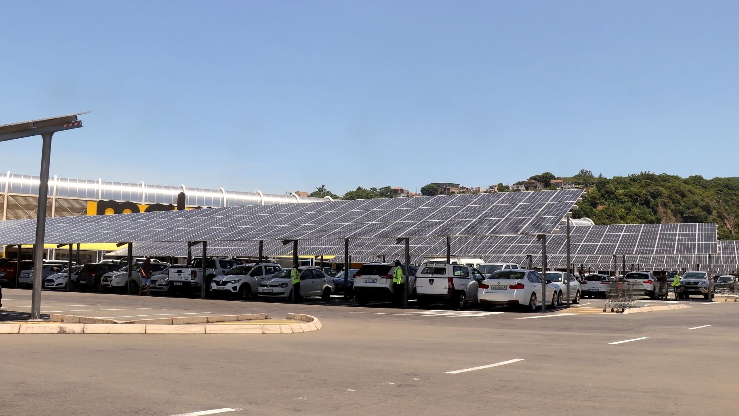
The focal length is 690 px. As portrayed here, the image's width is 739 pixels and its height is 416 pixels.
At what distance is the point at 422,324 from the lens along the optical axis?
61.7ft

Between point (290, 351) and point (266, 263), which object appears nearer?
point (290, 351)

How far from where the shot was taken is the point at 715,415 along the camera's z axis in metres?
6.86

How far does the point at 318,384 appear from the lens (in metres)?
8.36

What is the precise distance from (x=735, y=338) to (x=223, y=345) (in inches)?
450

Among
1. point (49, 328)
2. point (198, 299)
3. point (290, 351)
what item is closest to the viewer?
point (290, 351)

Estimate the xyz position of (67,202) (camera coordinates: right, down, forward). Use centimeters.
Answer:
(-3324, -58, 7544)

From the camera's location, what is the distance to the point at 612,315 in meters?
23.7

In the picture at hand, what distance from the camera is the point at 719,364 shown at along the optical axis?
1089cm

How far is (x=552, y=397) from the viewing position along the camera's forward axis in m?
7.75

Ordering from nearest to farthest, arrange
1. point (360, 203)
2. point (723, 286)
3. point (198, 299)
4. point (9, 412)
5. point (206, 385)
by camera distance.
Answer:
point (9, 412)
point (206, 385)
point (198, 299)
point (360, 203)
point (723, 286)

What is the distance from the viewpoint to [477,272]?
27.9 meters

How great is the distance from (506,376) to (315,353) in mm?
3583

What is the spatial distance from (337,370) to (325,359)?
1186 millimetres

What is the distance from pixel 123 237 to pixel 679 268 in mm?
39559

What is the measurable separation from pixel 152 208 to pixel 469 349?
6581 centimetres

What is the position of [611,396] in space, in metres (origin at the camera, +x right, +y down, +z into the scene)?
(2.77, 2.15, 7.82)

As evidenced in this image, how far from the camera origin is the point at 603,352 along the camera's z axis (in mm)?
12359

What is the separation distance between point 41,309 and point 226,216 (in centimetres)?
1941

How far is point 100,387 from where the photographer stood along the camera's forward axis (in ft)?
25.7

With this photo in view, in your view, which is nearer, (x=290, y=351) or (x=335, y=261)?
(x=290, y=351)

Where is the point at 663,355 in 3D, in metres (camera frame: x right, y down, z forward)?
(5.14, 2.58, 11.99)

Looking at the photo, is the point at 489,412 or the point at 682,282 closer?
the point at 489,412
